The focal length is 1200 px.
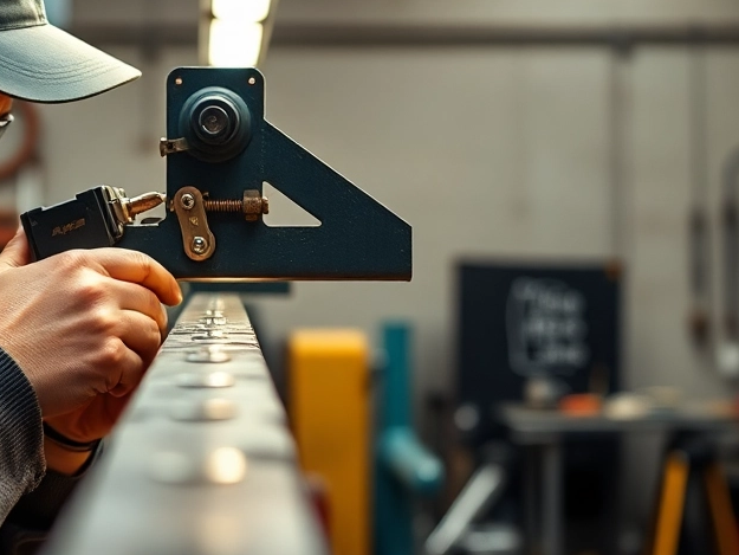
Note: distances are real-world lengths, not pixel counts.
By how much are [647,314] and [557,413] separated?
3.77 ft

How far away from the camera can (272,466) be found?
500 mm

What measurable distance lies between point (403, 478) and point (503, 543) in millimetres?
451

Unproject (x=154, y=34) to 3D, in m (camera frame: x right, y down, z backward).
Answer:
(-1.05, -1.19, -5.77)

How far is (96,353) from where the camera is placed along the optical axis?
0.83 m

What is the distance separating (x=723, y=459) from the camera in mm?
5652

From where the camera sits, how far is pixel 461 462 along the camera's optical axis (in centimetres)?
557

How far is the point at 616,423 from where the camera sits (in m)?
4.98

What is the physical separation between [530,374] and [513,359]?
10 cm

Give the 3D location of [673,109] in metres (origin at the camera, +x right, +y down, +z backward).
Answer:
(1.49, -0.83, -6.11)

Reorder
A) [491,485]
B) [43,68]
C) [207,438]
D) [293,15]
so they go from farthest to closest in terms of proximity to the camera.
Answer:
[293,15] → [491,485] → [43,68] → [207,438]

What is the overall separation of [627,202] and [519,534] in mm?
1787

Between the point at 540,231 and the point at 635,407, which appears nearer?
the point at 635,407

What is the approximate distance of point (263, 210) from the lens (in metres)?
1.01

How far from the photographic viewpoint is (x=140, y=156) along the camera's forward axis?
227 inches

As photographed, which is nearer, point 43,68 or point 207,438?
point 207,438

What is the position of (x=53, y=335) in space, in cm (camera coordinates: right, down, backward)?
(-22, 4, -82)

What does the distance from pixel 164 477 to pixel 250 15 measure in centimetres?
148

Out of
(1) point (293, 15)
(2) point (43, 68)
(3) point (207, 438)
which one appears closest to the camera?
(3) point (207, 438)

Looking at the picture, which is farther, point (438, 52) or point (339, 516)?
point (438, 52)

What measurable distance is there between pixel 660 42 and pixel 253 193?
17.9 ft

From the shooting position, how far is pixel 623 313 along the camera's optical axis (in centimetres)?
599

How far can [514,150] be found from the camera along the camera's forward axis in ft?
19.8
